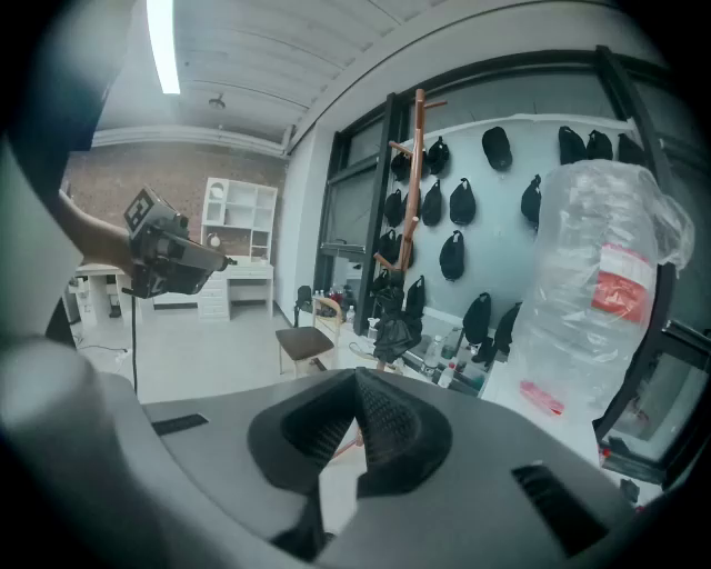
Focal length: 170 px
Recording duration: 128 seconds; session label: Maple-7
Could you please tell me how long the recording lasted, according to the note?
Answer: According to the note, the recording lasted 128 seconds.
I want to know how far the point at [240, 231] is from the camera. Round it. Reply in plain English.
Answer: Roughly 7 ft from the viewpoint.
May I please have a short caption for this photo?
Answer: A gripper's-eye view of a bright room with black caps or pouches hanging in rows on a pale panel by the windows.
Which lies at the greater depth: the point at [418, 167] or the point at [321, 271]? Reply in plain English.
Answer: That's the point at [321, 271].
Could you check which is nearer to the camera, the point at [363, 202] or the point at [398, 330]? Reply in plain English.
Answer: The point at [398, 330] is nearer the lens.
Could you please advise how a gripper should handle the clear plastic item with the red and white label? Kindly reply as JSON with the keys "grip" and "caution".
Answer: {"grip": "Close gently around the body with light, even pressure", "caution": "The thin plastic may crumple or slip, so avoid squeezing hard and move slowly"}
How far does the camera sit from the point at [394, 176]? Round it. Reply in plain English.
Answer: The depth is 4 ft.
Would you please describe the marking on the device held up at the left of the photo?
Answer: It has a square black-and-white marker with a blocky pattern on it.
